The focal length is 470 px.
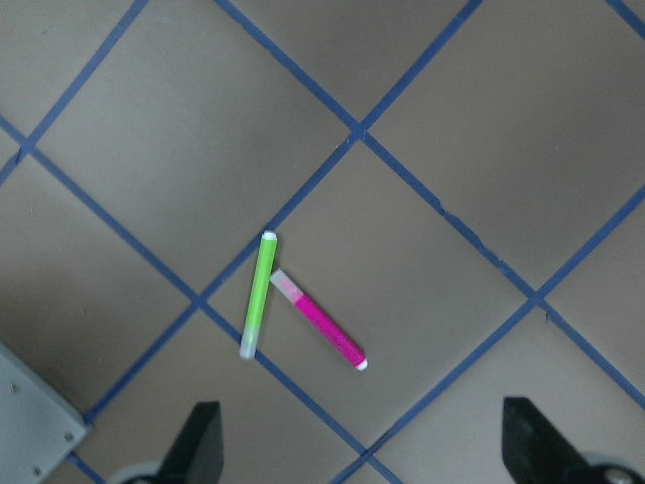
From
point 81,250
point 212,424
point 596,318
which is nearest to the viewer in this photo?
point 212,424

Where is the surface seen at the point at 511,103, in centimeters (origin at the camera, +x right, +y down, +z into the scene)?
(17.5, -13.0, 43.9)

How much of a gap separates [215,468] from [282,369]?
36.1 cm

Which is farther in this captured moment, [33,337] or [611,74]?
[33,337]

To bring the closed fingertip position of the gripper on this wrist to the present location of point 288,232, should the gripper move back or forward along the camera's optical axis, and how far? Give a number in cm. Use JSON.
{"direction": "forward", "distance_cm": 31.1}

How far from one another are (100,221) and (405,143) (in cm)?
31.9

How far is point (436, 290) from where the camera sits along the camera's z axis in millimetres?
467

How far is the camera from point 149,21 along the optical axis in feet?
1.485

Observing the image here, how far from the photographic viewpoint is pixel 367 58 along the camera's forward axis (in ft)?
1.453

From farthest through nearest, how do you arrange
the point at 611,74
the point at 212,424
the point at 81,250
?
the point at 81,250 → the point at 611,74 → the point at 212,424

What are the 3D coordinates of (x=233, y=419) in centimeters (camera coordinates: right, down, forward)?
(-9.8, 19.0, 50.2)

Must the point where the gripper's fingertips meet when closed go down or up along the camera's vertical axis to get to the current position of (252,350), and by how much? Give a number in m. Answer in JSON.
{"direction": "down", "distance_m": 0.054}

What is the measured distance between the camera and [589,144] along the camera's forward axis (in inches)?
17.26

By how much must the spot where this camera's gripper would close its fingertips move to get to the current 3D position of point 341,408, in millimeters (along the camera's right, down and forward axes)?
(6, 117, 331)

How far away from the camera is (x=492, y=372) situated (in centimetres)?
47.4

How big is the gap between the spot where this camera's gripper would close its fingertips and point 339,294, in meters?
0.316

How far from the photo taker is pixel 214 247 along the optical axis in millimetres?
478

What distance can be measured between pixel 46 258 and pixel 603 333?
1.879ft

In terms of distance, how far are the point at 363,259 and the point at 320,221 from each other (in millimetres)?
57

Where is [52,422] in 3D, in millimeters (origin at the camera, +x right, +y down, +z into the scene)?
(-295, 197, 507)

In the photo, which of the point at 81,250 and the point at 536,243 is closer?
the point at 536,243

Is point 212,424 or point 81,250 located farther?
point 81,250

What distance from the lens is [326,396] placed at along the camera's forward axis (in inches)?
19.33

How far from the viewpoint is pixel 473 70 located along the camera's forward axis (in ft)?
1.434

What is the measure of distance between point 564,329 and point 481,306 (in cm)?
8.5

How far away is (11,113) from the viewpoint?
475 millimetres

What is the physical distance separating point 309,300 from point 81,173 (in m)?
0.267
